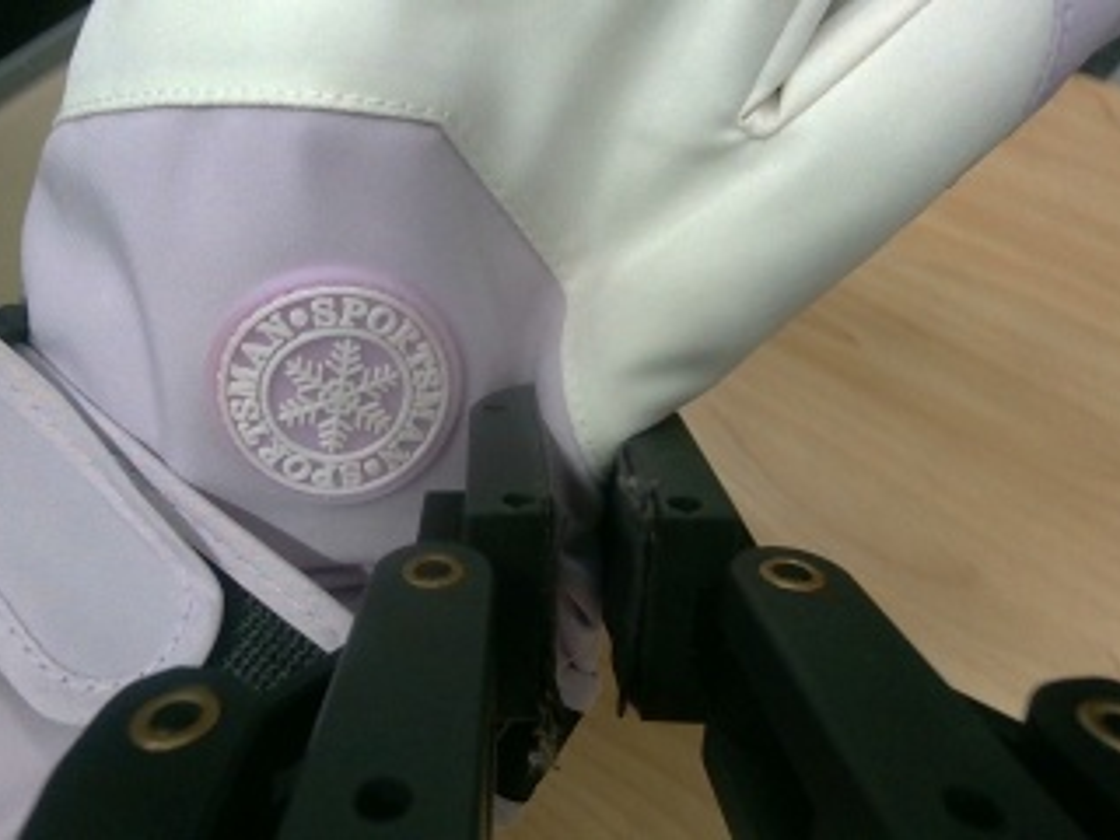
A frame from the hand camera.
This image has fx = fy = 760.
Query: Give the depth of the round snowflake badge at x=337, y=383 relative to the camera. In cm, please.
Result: Roughly 8 centimeters from the viewpoint.
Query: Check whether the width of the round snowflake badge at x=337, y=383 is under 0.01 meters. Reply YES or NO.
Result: NO
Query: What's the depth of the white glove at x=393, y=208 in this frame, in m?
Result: Maybe 0.08 meters.
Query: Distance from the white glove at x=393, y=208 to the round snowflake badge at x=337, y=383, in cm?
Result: Approximately 2 centimeters.
